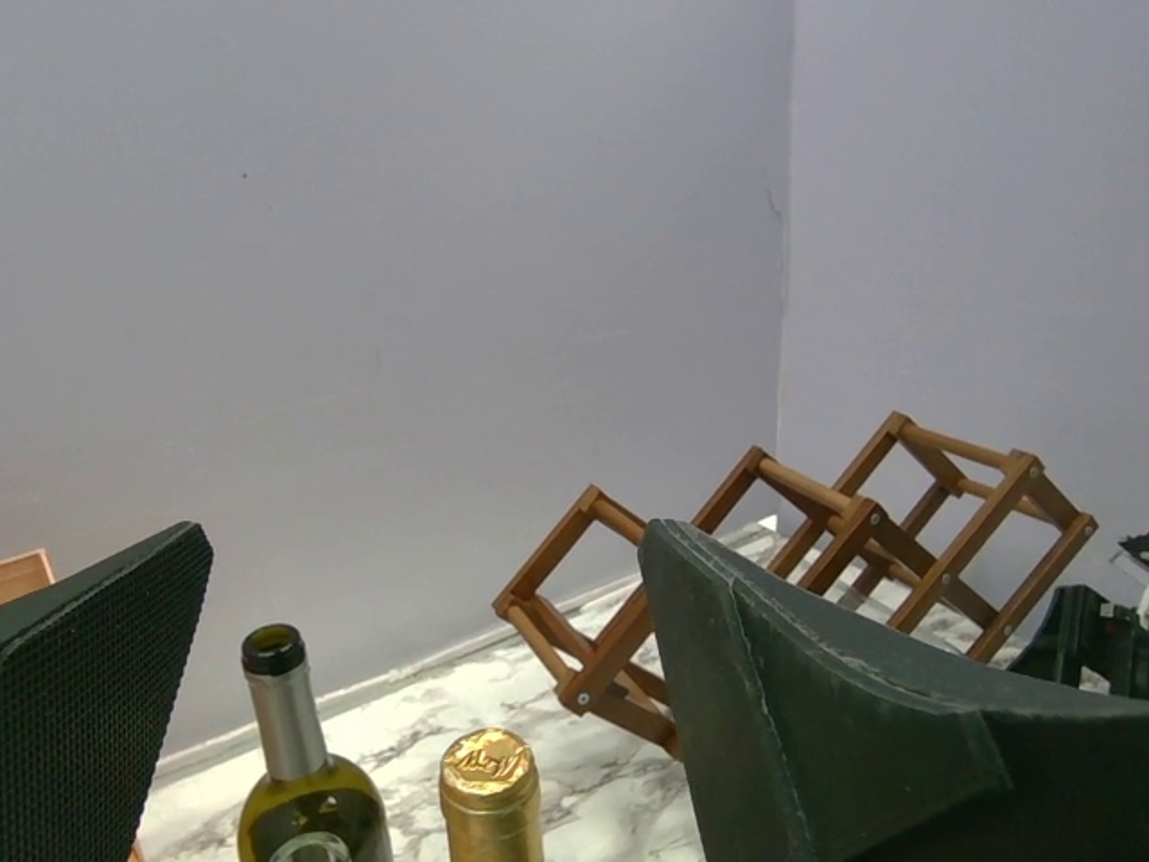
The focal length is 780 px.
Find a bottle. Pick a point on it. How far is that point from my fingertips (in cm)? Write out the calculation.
Where the fingertips would meet: at (423, 539), depth ≈ 14.9 cm
Bottle: at (489, 771), depth ≈ 21.8 cm
Forward = object depth - fingertip depth = 21.8 - 14.9 = 6.9 cm
Right of the fingertips ≈ 1.5 cm
Down from the fingertips ≈ 7.4 cm
Total distance = sqrt(forward^2 + right^2 + down^2) = sqrt(6.9^2 + 1.5^2 + 7.4^2) = 10.2 cm
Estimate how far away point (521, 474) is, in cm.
82.0
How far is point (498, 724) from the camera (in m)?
0.706
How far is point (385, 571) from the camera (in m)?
0.771
